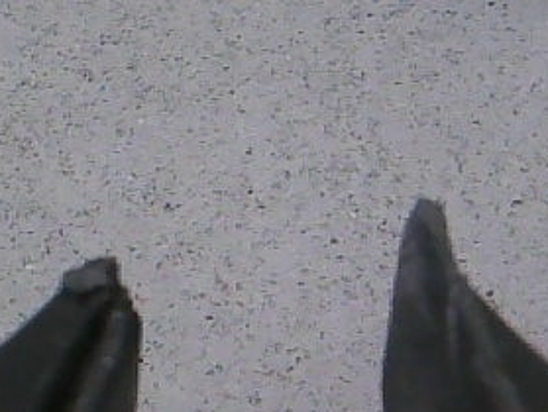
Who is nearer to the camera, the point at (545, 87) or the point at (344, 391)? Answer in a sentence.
Out of the point at (545, 87) and the point at (344, 391), closest to the camera is the point at (344, 391).
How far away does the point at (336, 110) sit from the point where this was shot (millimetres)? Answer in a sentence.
The depth of the point at (336, 110) is 405 mm.
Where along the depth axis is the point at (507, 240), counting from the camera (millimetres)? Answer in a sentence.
From the lens, the point at (507, 240) is about 365 mm away.
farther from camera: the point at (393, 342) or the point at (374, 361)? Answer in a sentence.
Looking at the point at (393, 342) and the point at (374, 361), the one further back is the point at (374, 361).
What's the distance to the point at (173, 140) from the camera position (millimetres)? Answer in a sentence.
The point at (173, 140) lies at roughly 403 mm from the camera.
